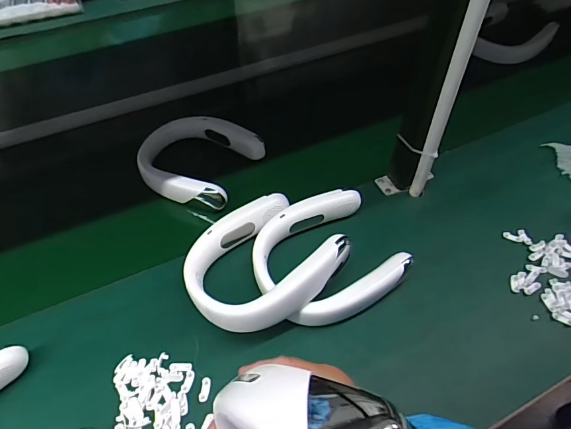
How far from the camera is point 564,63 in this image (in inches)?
34.75

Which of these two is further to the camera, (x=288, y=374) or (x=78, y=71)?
(x=78, y=71)

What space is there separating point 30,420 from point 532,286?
28.54 inches

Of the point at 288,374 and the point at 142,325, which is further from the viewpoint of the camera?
the point at 142,325

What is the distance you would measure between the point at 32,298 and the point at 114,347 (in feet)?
0.882

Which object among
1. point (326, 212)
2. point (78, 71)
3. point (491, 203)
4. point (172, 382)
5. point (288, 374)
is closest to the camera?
point (288, 374)

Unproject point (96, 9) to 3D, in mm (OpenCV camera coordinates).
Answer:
(-579, -628, 1238)

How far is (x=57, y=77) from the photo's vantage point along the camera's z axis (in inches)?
62.23

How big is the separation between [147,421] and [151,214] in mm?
356

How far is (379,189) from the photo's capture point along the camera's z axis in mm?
747

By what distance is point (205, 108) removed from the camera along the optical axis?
1.777 metres

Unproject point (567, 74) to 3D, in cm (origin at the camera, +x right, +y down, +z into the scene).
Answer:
(60.0, -29.8, 85.9)

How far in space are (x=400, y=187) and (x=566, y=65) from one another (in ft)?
1.642

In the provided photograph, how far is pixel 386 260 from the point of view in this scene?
1.925ft

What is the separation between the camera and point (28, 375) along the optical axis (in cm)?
52.8

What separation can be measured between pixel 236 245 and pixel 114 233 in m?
0.252

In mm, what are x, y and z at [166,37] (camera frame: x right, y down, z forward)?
(-493, -730, 1667)

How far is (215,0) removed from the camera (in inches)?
50.50

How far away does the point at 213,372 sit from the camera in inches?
20.89

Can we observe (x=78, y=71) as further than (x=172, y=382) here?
Yes

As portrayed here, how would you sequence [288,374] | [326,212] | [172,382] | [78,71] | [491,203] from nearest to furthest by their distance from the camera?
[288,374] → [172,382] → [326,212] → [491,203] → [78,71]

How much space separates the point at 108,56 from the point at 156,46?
7.65 inches

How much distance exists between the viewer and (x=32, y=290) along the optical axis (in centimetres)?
70.9
